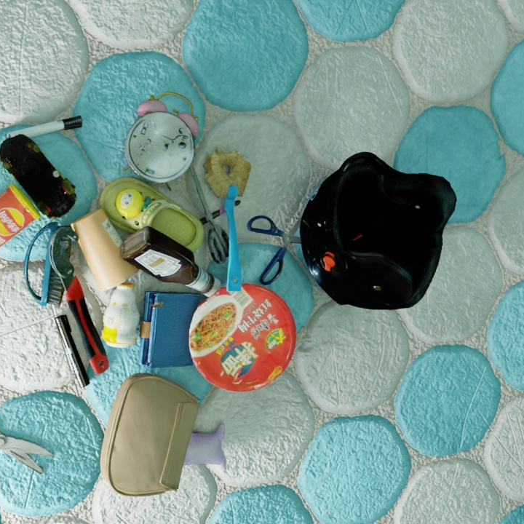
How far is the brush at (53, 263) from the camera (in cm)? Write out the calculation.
Edge pixels: (51, 222), (46, 304)
True size across the view ≈ 13.8 cm
Size in the image = √((51 − 46)² + (304 − 222)²) = 82 px
Focal length ≈ 670 px
Depth = focal length × true size / size in the image = 670 × 13.8 / 82 = 112.8 cm
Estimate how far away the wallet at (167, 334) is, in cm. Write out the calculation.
Edge pixels: (171, 292), (171, 367)
True size across the view ≈ 13.1 cm
Size in the image = 367 − 292 = 75 px
Depth = focal length × true size / size in the image = 670 × 13.1 / 75 = 117.0 cm
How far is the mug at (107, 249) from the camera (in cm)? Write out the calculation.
Edge pixels: (84, 215), (120, 284)
True size across the view ≈ 12.9 cm
Size in the image = √((120 − 84)² + (284 − 215)²) = 78 px
Depth = focal length × true size / size in the image = 670 × 12.9 / 78 = 110.8 cm
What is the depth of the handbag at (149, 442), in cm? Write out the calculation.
Edge pixels: (162, 377), (132, 496)
True size across the view ≈ 21.1 cm
Size in the image = √((162 − 132)² + (496 − 377)²) = 123 px
Depth = focal length × true size / size in the image = 670 × 21.1 / 123 = 114.9 cm
